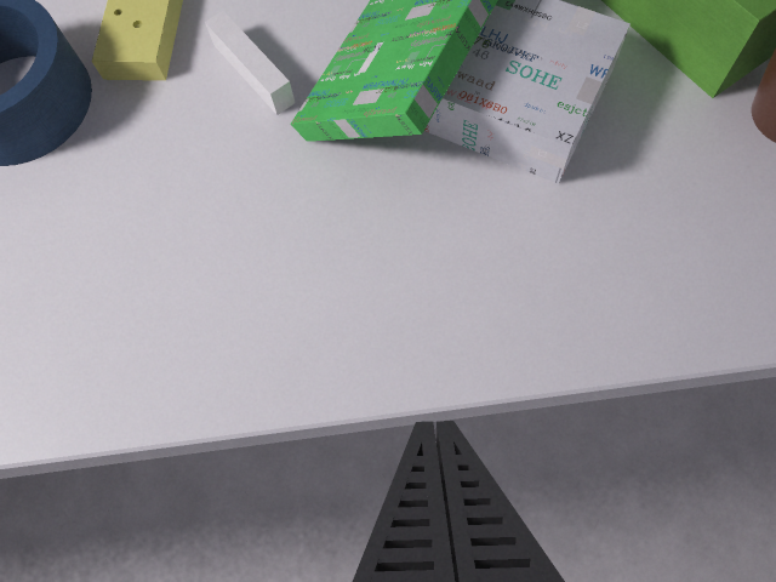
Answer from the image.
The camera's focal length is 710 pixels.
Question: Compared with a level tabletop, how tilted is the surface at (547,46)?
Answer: 0°

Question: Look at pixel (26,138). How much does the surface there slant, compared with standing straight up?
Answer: 0°

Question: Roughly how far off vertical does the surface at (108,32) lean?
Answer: 90°

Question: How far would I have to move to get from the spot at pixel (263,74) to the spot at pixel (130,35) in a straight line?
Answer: 9.9 cm

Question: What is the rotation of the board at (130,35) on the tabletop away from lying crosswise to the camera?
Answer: 87°

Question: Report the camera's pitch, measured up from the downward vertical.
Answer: 22°

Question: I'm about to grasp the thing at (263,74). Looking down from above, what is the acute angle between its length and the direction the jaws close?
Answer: 53°

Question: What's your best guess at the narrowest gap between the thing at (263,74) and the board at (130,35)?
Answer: 2.8 cm

